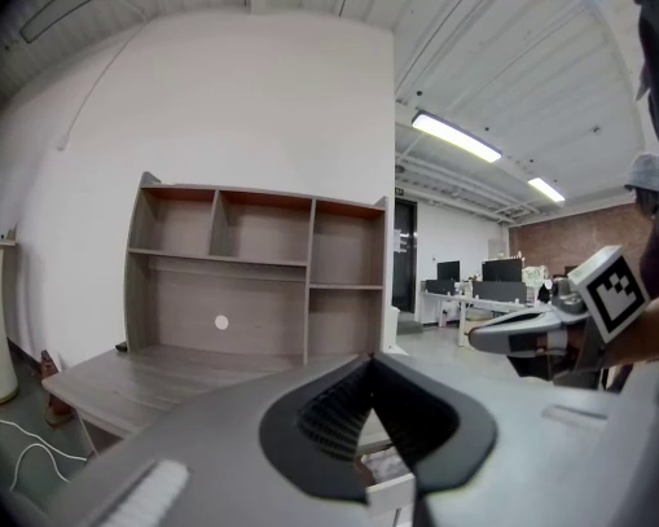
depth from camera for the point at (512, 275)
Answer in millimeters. 1630
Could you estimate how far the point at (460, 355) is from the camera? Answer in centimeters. 208.8
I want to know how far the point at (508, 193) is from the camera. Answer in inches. 107.7
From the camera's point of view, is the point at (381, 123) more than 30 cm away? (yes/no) yes
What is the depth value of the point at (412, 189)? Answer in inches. 125.3
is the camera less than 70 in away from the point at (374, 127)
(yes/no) yes
